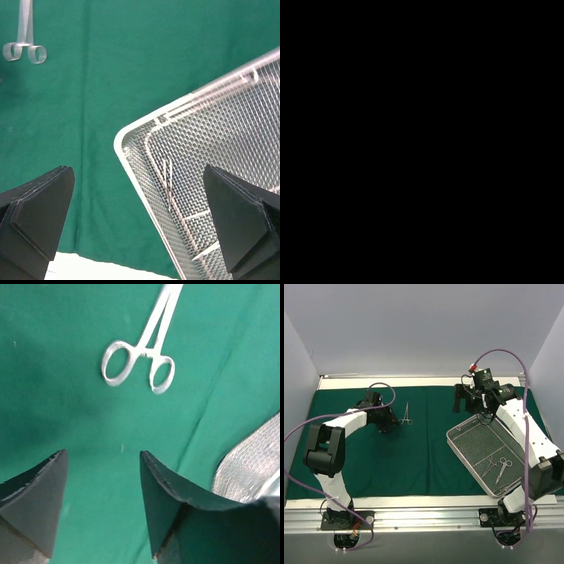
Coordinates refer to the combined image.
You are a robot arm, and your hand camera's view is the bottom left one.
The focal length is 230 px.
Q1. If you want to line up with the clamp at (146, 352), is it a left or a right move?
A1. right

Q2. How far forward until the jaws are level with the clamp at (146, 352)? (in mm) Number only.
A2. 70

